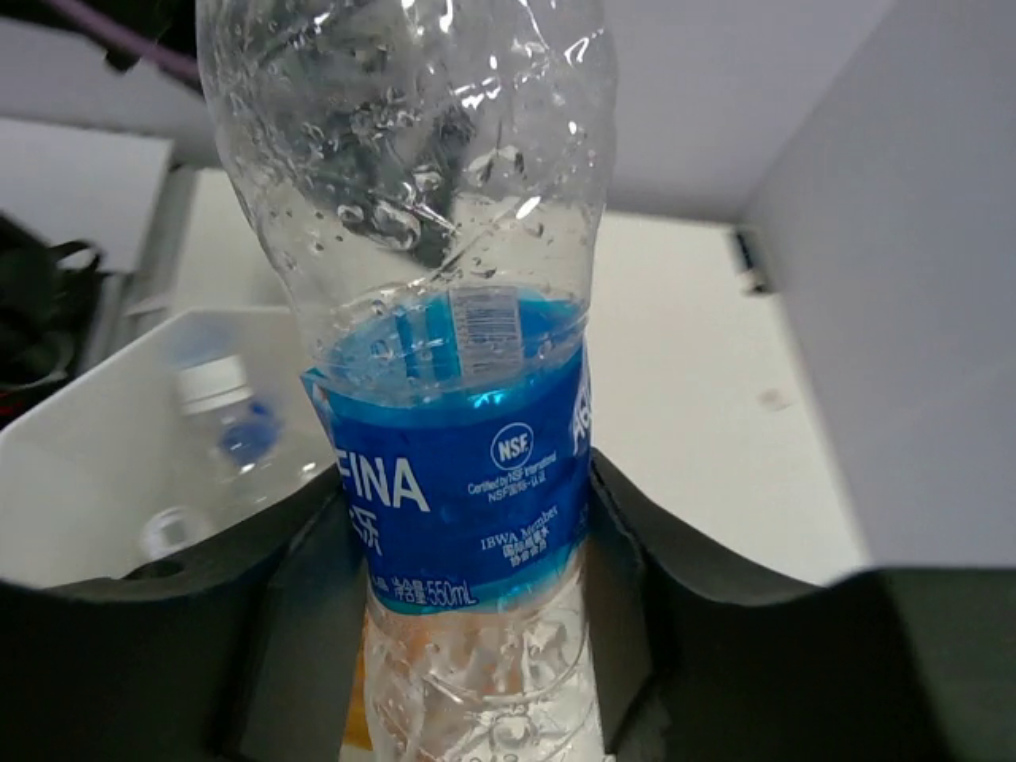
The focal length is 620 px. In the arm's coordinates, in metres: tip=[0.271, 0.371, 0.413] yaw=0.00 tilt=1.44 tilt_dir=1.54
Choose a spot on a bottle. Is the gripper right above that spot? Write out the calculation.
Bottle: at (461, 356)
Spot straight below the gripper: (482, 459)
Error right in the picture ≈ -0.013 m
Error up in the picture ≈ -0.005 m, after correcting for the viewing angle (in raw pixels, the point is above the landing spot)
Picture right, in the arm's axes = (cos(yaw), sin(yaw)) = (cos(0.00), sin(0.00)) = (1.000, 0.000)
Picture up, in the arm's axes = (-sin(yaw), cos(yaw)) = (0.000, 1.000)
Move = error right × picture right + error up × picture up = -0.013 × (1.000, 0.000) + (-0.005) × (0.000, 1.000) = (-0.013, -0.005) m
New position = tip + move = (0.271, 0.371) + (-0.013, -0.005) = (0.258, 0.366) m
Length of the move = √((-0.013)² + (-0.005)²) = 0.014 m
Lined up (within 0.02 m)? 0.014 < 0.02, so yes
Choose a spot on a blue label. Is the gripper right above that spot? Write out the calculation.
Blue label: at (467, 511)
Spot straight below the gripper: (482, 459)
Error right in the picture ≈ -0.008 m
Error up in the picture ≈ -0.025 m
Picture right, in the arm's axes = (cos(yaw), sin(yaw)) = (cos(0.00), sin(0.00)) = (1.000, 0.000)
Picture up, in the arm's axes = (-sin(yaw), cos(yaw)) = (0.000, 1.000)
Move = error right × picture right + error up × picture up = -0.008 × (1.000, 0.000) + (-0.025) × (0.000, 1.000) = (-0.008, -0.025) m
New position = tip + move = (0.271, 0.371) + (-0.008, -0.025) = (0.263, 0.346) m
Length of the move = √((-0.008)² + (-0.025)²) = 0.026 m
Lined up (within 0.02 m)? 0.026 ≥ 0.02, so no
